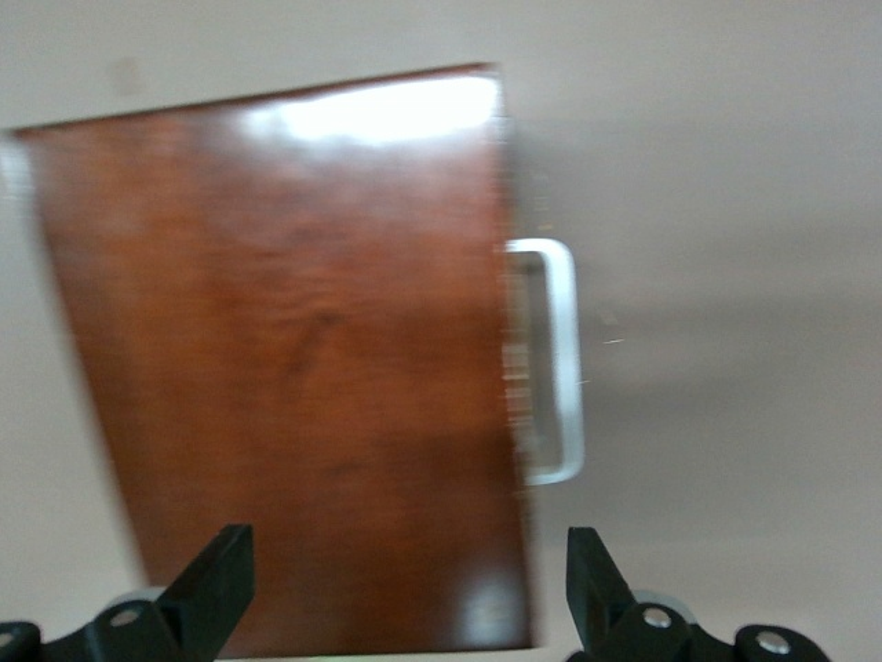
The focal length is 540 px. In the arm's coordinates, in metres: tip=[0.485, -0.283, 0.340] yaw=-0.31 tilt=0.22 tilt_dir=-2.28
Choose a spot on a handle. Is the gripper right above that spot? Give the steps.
Handle: pixel (556, 255)
Spot straight below the gripper: (447, 381)
Error right in the image ≈ 0.081 m
Error up in the image ≈ 0.039 m
Image right, in the arm's axes = (cos(yaw), sin(yaw)) = (cos(-0.31), sin(-0.31)) = (0.952, -0.305)
Image up, in the arm's axes = (-sin(yaw), cos(yaw)) = (0.305, 0.952)
Move = error right * image right + error up * image up = 0.081 * (0.952, -0.305) + 0.039 * (0.305, 0.952) = (0.089, 0.012) m
New position = tip + move = (0.485, -0.283) + (0.089, 0.012) = (0.574, -0.271) m
Distance to move = sqrt(0.089^2 + 0.012^2) = 0.090 m
Lined up (within 0.02 m)? 0.090 >= 0.02, so no
